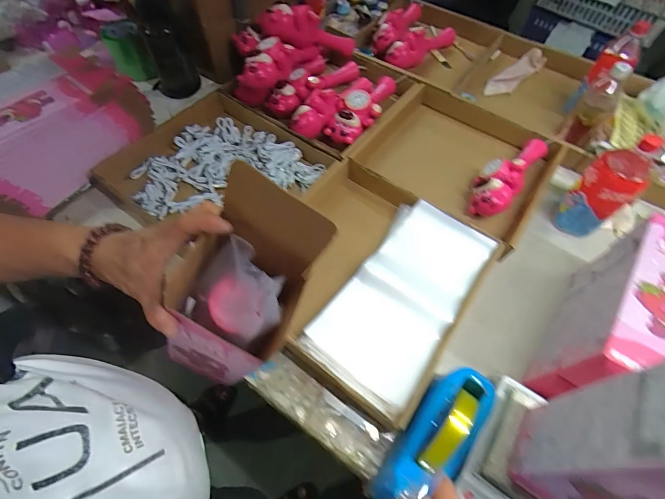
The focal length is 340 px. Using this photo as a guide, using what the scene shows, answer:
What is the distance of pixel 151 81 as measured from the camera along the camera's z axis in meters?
0.885

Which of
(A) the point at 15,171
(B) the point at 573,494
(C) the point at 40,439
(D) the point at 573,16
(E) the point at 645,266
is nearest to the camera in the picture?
(C) the point at 40,439

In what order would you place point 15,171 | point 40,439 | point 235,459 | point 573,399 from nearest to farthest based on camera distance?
point 40,439, point 573,399, point 15,171, point 235,459

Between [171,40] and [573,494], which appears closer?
[573,494]

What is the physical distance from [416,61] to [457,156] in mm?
371

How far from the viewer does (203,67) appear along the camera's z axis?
2.835 ft

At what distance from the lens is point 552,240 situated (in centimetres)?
71.2

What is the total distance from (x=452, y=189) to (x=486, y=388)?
448 millimetres

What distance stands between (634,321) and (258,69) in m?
0.759

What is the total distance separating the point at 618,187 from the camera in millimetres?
588

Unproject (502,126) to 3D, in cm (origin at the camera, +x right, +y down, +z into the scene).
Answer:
(42.6, -30.8, 83.8)

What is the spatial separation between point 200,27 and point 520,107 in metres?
0.845

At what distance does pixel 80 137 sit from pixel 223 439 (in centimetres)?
95.1

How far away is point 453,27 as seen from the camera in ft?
3.387

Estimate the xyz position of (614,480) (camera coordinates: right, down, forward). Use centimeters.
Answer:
(23.6, 19.4, 28.1)

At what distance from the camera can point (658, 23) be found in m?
1.497

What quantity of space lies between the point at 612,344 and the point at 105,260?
55.0 cm

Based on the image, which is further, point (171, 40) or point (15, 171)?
point (171, 40)

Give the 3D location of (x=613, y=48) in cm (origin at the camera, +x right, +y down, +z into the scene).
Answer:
(64.6, -46.2, 77.0)

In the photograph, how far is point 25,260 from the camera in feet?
1.017

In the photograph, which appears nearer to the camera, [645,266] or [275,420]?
[645,266]

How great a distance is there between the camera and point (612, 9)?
1613 millimetres

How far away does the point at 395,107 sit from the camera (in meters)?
0.839
